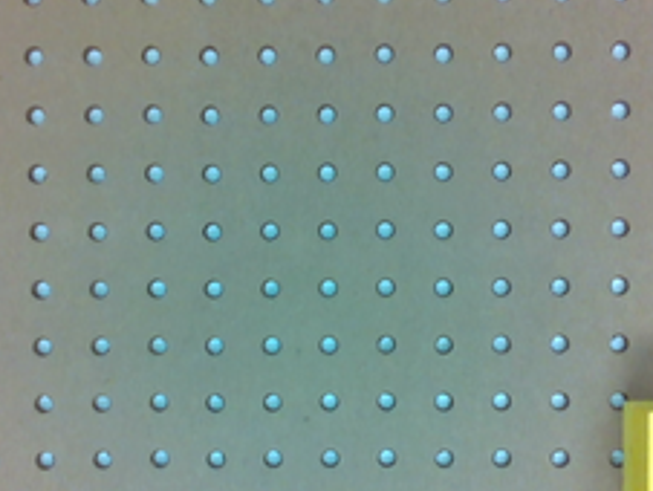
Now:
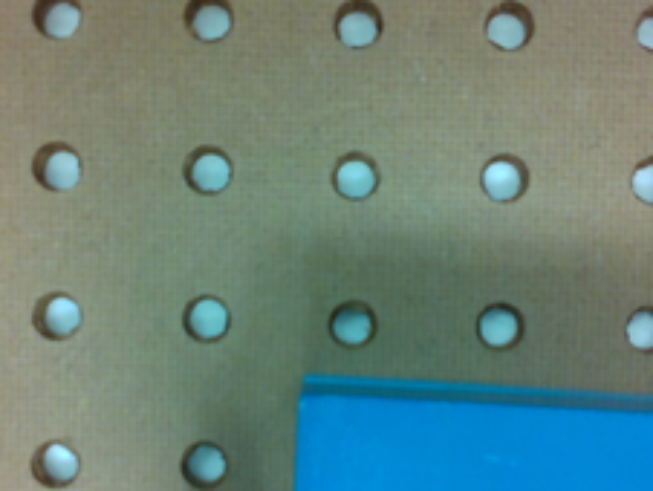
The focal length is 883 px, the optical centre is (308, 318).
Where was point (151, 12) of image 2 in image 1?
[137, 458]
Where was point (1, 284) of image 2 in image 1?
out of view
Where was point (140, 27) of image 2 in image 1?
[133, 463]
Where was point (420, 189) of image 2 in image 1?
out of view
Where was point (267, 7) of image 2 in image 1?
[181, 454]
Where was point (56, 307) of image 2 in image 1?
out of view
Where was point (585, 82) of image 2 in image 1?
[302, 479]
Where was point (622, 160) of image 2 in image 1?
out of view
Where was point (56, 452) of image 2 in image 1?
out of view
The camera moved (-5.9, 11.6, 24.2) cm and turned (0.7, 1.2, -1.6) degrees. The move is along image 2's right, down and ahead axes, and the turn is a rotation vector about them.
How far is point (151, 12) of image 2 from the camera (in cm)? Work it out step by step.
Match in image 1: (137, 458)
Lens distortion: small
With the camera's turn undone = (137, 458) rotated by (-0.7, -1.2, 1.6) degrees = (113, 465)
Disparity in y = 465 - 12 = 453 px
Pixels from centre = 465 - 318 = 147 px
Depth = (focal length · move down - pixels from centre · move ahead) / disparity = (883 · 11.6 - 147 · 24.2) / 453 = (10242.8 - 3557.4) / 453 = 6685.4 / 453 = 14.8 cm
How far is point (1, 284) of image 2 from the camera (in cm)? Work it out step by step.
Match in image 1: out of view, so can't triangulate
Depth by eye ≈ 15.1 cm
